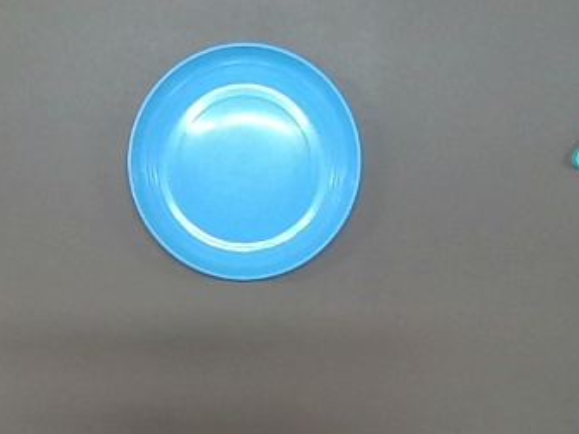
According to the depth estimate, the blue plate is 0.578 m from the camera.
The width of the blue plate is 0.195 m.
